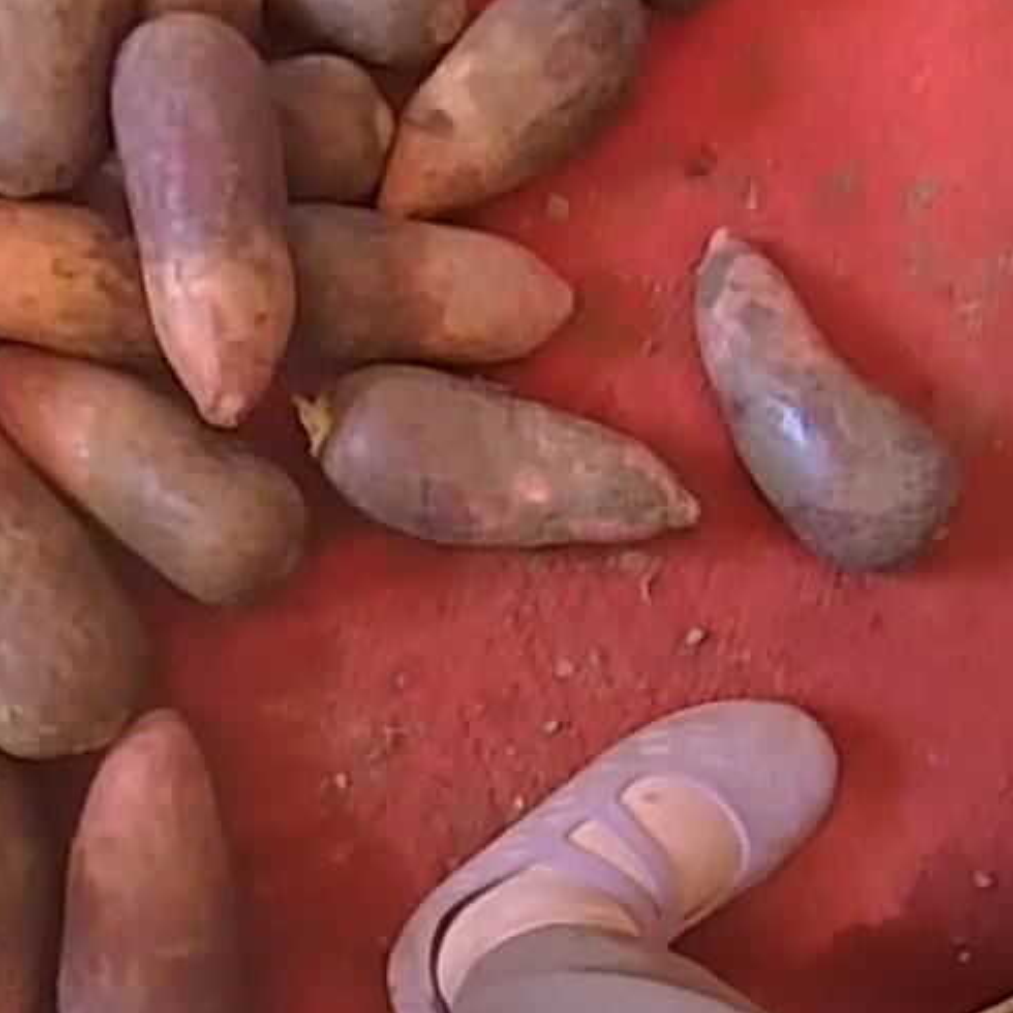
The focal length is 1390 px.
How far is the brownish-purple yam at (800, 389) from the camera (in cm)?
70.2
